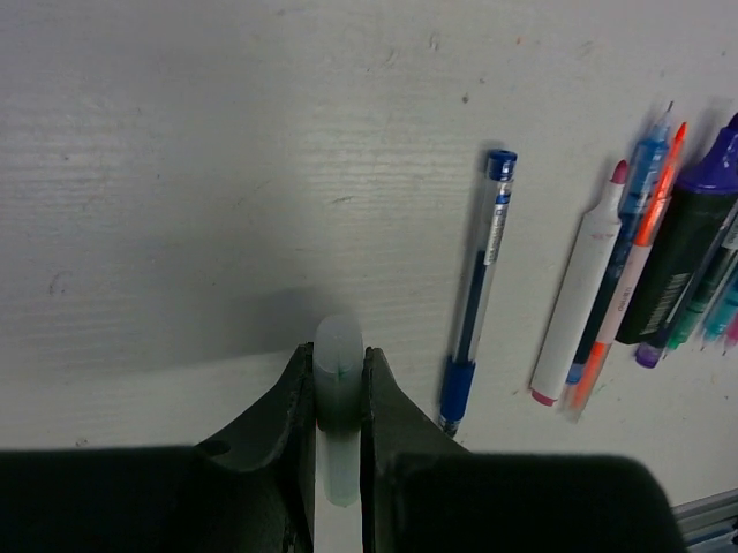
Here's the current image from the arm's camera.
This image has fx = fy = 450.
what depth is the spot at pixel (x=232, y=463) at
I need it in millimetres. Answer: 62
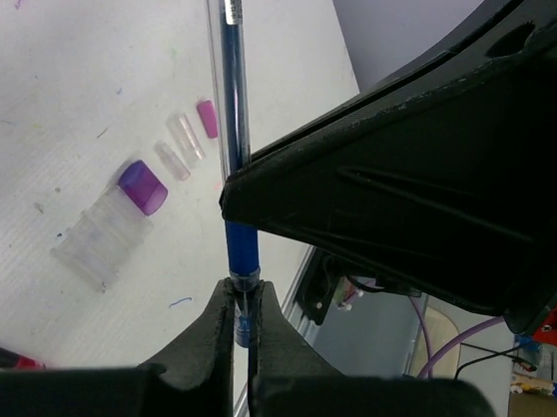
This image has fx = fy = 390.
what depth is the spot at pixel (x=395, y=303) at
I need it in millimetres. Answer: 787
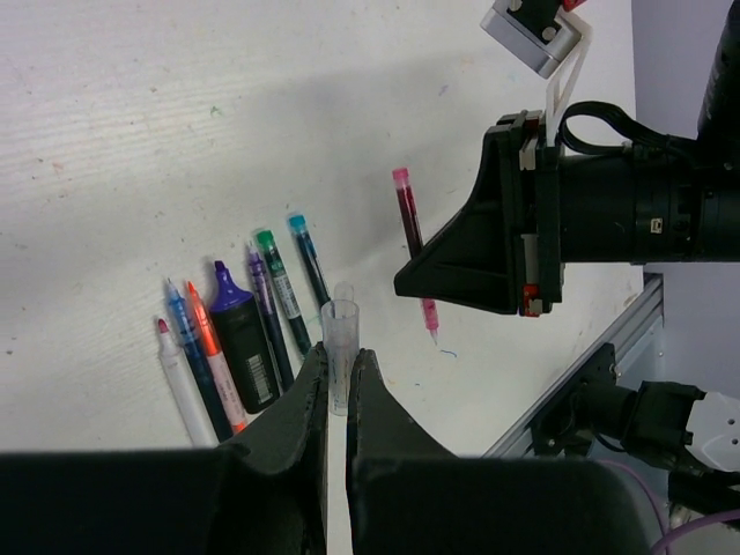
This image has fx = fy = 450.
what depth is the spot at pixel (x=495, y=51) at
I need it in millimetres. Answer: 406
